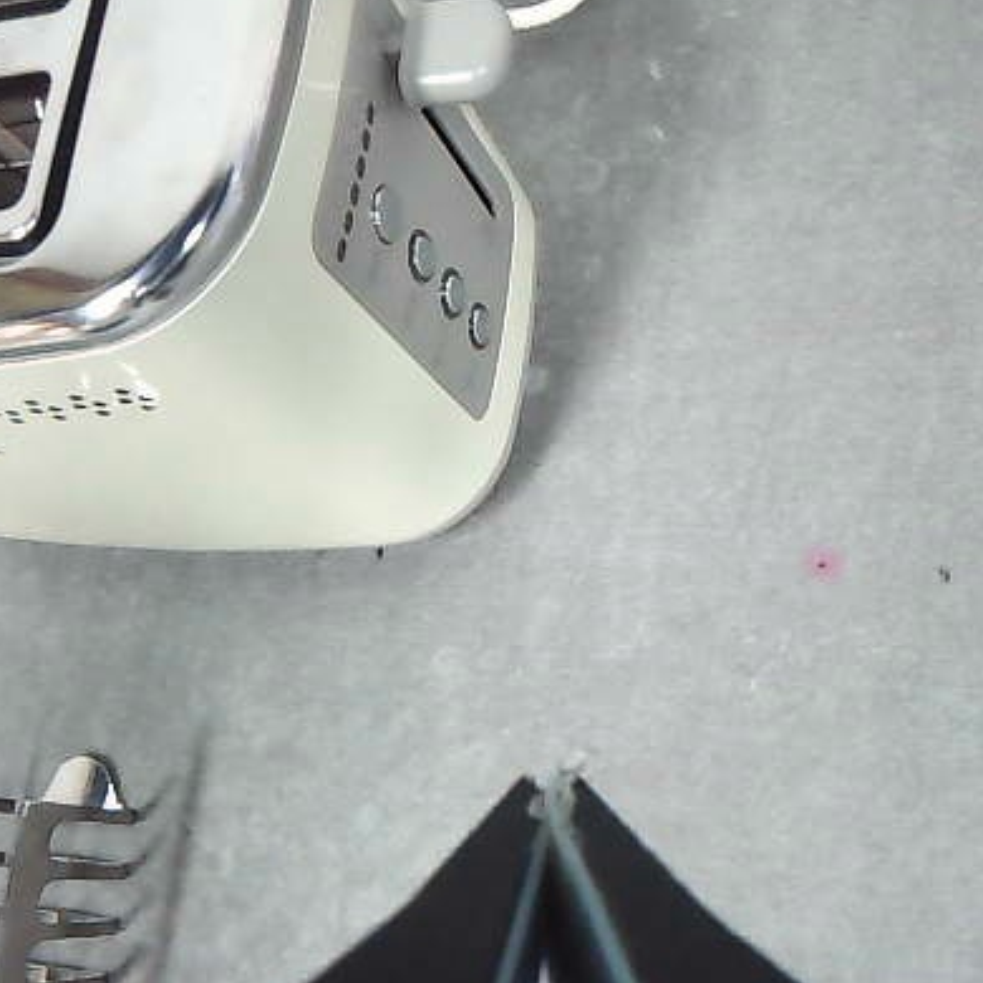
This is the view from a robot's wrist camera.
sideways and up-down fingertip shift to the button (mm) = 46 left, 54 up
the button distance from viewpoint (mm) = 292
